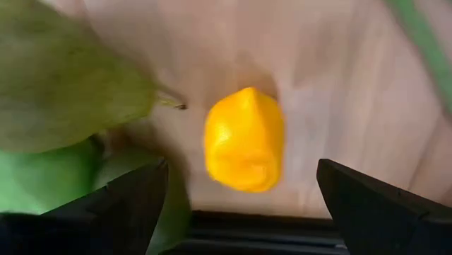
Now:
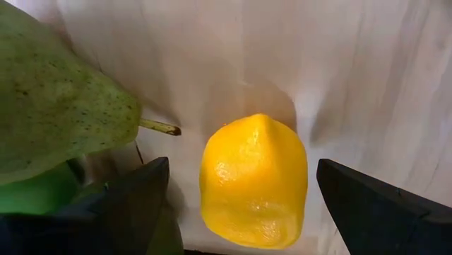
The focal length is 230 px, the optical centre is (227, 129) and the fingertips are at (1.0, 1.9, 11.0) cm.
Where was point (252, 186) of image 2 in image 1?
[244, 142]
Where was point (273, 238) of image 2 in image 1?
[261, 179]
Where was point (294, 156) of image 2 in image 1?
[274, 118]
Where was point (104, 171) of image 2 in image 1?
[121, 145]
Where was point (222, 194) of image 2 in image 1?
[222, 148]
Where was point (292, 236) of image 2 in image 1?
[274, 178]
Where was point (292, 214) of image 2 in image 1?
[274, 159]
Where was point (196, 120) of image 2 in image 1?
[199, 97]
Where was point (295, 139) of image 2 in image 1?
[276, 108]
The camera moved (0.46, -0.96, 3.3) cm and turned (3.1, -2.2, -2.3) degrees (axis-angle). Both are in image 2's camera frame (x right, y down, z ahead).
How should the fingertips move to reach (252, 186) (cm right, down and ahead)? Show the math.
Same point in image 1: (244, 142)
Lens distortion: small
With the camera's turn undone = (244, 142) rotated by (-3.1, 2.2, 2.3) degrees = (252, 155)
Disparity in y = 155 - 186 = -31 px
Pixels from centre = 155 - 129 = 26 px
Depth = (focal length × move down - pixels from centre × move ahead) / disparity = (230 × (-0.96) - 26 × 3.3) / (-31) = (-220.8 - 85.8) / (-31) = -306.6 / (-31) = 9.9 cm
Right of the camera = (x - centre x) × depth / focal length = (252 - 227) × 9.9 / 230 = 1.1 cm
Down from the camera = (y - centre y) × depth / focal length = (186 - 129) × 9.9 / 230 = 2.5 cm
Offset = (right, down, depth) - fingertips = (1.1, 2.5, 9.9) - (1.0, 1.9, 11.0) = (0.1, 0.6, -1.1) cm
Would the fingertips close on that exact spot? yes
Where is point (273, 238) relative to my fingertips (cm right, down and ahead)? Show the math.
Same point in image 1: (261, 179)
Lens distortion: small
With the camera's turn undone = (261, 179) rotated by (-3.1, 2.2, 2.3) degrees = (268, 194)
Disparity in y = 194 - 238 = -44 px
Pixels from centre = 194 - 129 = 65 px
Depth = (focal length × move down - pixels from centre × move ahead) / disparity = (230 × (-0.96) - 65 × 3.3) / (-44) = (-220.8 - 214.5) / (-44) = -435.3 / (-44) = 9.9 cm
Right of the camera = (x - centre x) × depth / focal length = (273 - 227) × 9.9 / 230 = 2.0 cm
Down from the camera = (y - centre y) × depth / focal length = (238 - 129) × 9.9 / 230 = 4.7 cm
Offset = (right, down, depth) - fingertips = (2.0, 4.7, 9.9) - (1.0, 1.9, 11.0) = (1.0, 2.8, -1.1) cm
Would the fingertips close on that exact spot? no
